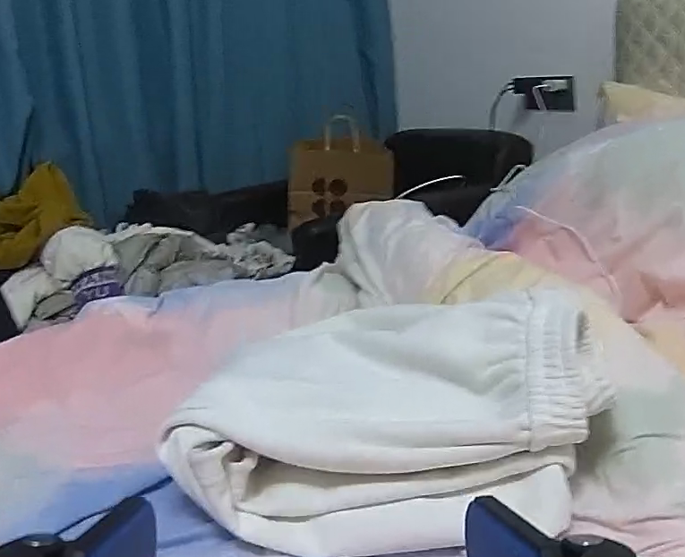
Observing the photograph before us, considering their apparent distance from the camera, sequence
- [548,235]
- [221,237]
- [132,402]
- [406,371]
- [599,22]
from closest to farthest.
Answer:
1. [406,371]
2. [132,402]
3. [548,235]
4. [599,22]
5. [221,237]

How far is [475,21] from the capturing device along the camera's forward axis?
187.2 centimetres

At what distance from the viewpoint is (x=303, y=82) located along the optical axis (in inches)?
84.07

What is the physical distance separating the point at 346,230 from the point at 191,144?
40.28 inches

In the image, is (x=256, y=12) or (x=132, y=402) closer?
(x=132, y=402)

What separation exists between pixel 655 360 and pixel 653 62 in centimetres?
98.9

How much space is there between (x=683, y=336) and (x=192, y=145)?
1.607 meters

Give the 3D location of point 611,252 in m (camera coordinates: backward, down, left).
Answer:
(-0.773, -0.038, -0.329)

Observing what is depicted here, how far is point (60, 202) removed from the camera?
1.491 m

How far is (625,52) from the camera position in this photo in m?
1.316

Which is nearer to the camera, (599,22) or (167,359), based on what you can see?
(167,359)

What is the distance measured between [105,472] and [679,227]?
668mm

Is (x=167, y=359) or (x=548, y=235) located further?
(x=548, y=235)

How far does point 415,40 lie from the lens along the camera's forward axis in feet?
7.002

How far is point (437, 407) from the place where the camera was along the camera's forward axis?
46.6 cm

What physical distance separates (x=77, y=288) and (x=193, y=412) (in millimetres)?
969

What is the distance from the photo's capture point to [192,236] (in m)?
1.509

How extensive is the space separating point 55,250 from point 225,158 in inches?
31.45

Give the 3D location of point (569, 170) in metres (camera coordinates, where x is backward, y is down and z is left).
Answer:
(-0.851, -0.149, -0.302)

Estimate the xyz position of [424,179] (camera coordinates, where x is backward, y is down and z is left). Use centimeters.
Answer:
(-189.9, -28.7, -23.7)

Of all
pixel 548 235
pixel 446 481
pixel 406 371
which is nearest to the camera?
pixel 446 481

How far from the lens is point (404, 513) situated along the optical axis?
1.434ft

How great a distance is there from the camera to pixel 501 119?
187.7cm
